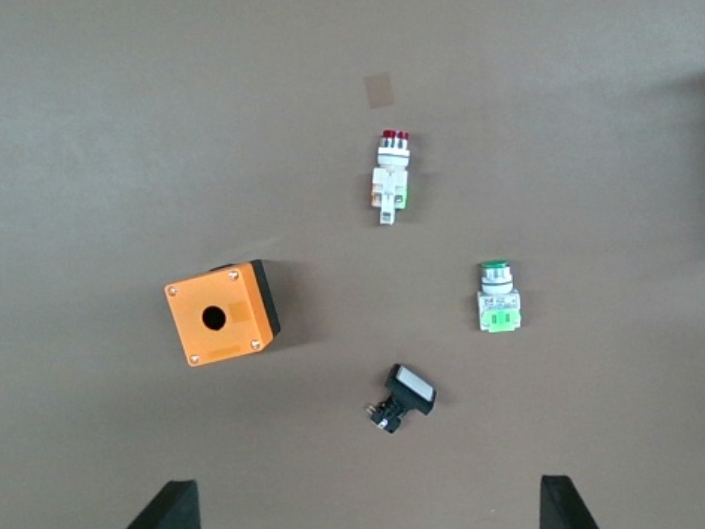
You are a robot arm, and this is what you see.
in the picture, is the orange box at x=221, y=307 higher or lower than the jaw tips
In the picture, the orange box at x=221, y=307 appears higher than the jaw tips.
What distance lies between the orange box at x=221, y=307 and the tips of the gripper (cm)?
My estimate: 37.3cm.
